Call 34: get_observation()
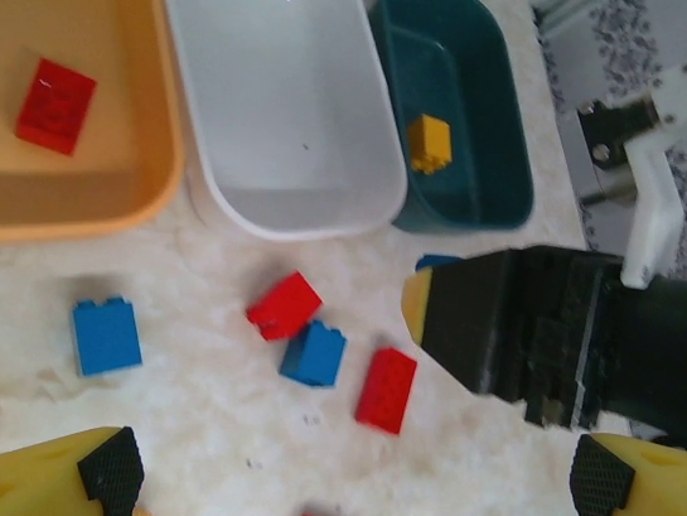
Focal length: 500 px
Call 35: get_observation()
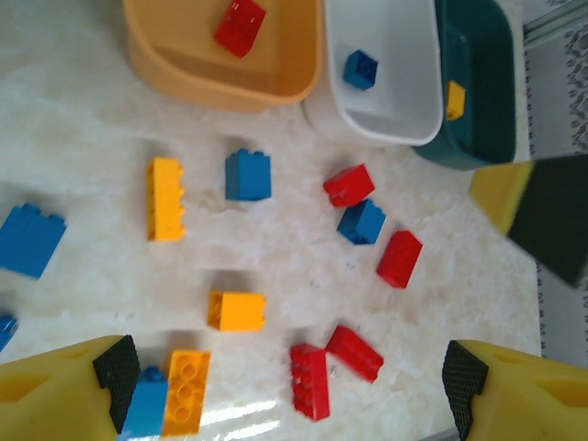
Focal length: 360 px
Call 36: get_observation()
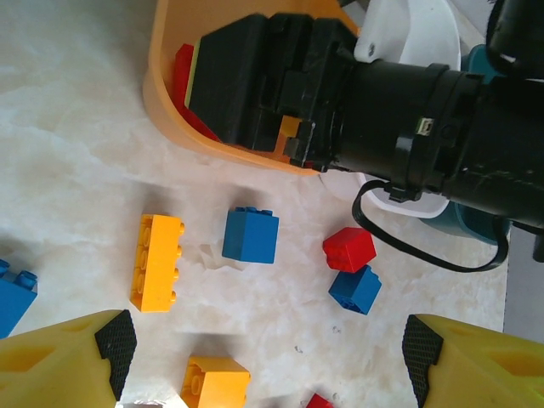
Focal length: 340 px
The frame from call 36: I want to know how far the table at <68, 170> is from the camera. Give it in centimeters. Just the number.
21.8

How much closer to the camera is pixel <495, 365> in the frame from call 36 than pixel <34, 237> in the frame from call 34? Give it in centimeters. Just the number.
18.0

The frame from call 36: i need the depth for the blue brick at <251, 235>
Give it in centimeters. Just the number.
26.0

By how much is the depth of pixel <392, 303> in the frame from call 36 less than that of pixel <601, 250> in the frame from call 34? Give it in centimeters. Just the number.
29.0

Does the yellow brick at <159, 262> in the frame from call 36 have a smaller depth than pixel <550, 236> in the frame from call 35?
No

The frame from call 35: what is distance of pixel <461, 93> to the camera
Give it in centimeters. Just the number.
48.8

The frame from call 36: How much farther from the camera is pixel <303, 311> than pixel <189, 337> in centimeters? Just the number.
6.6

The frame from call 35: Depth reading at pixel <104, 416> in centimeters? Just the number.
7.9

